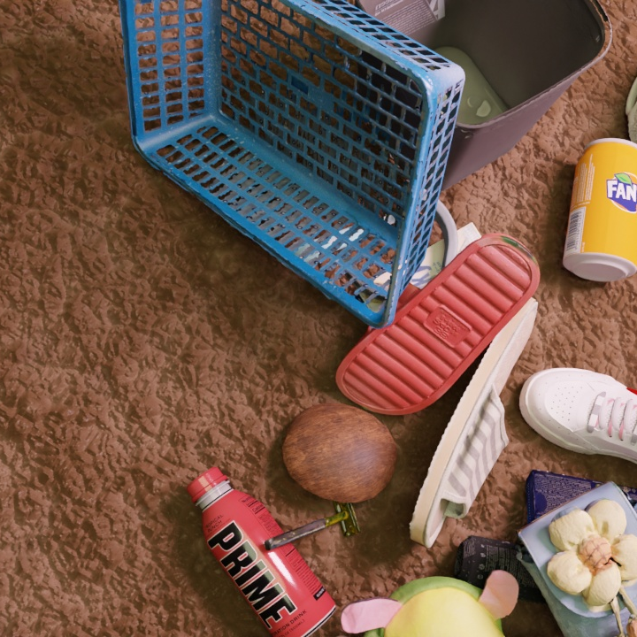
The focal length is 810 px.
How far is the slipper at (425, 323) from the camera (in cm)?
78.6
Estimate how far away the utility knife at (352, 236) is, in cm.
87.0
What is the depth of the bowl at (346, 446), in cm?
79.6
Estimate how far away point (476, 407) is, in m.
0.777
